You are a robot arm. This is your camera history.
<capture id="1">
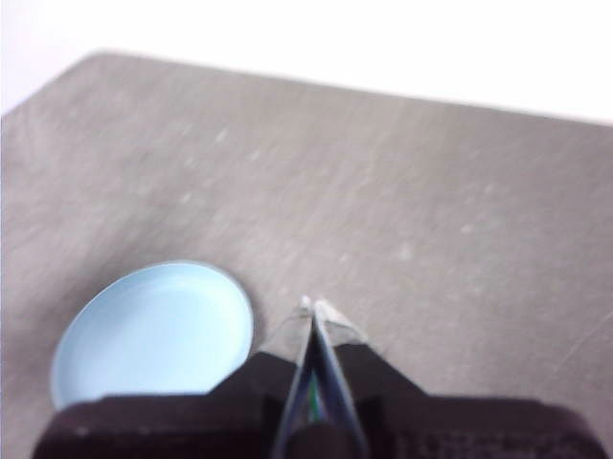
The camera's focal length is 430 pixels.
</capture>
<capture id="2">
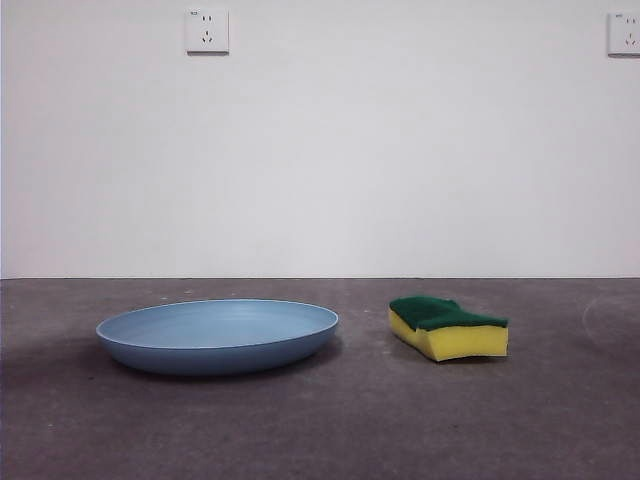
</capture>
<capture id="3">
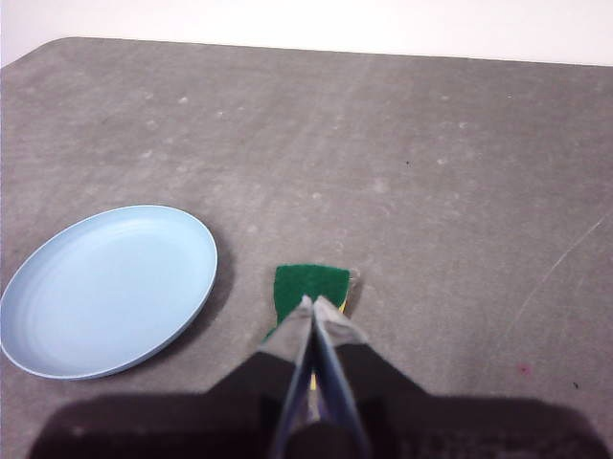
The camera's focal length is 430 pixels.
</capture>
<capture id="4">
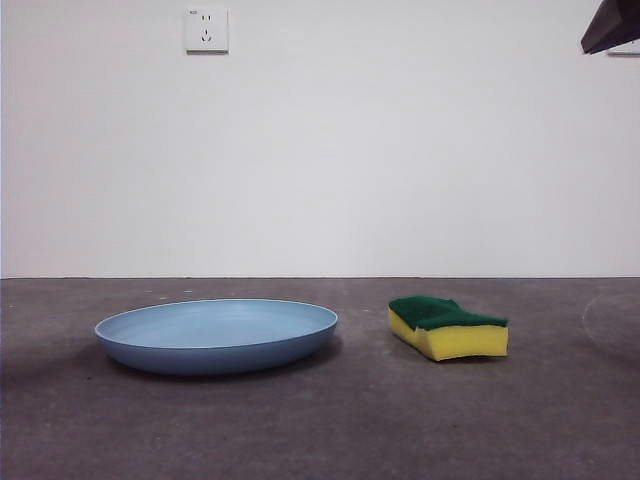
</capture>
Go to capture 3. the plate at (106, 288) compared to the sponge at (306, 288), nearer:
the sponge
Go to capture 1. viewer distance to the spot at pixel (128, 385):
43.1 centimeters
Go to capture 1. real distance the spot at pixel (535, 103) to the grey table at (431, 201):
27.2 centimeters
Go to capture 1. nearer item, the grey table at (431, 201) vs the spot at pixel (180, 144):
the grey table at (431, 201)
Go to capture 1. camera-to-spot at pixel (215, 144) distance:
68.7 centimeters
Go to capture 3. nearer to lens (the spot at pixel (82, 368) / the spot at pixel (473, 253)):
the spot at pixel (82, 368)
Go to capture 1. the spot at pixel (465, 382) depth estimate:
41.5 centimeters
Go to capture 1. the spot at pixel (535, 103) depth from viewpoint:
68.1 centimeters
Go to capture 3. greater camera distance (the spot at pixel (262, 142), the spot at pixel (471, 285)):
the spot at pixel (262, 142)
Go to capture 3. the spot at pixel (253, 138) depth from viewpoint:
59.3 centimeters
